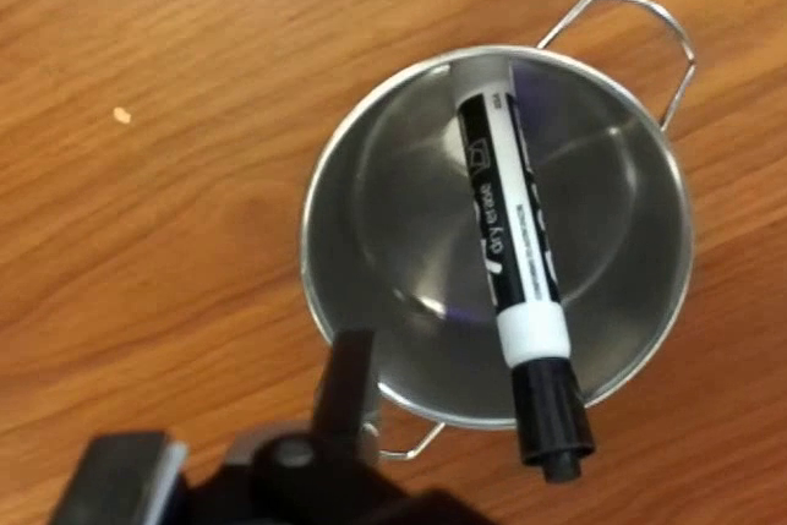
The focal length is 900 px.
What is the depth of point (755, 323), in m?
0.302
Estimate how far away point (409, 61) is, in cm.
28.2
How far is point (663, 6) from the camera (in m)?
0.276
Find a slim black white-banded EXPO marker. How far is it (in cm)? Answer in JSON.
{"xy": [533, 324], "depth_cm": 23.3}
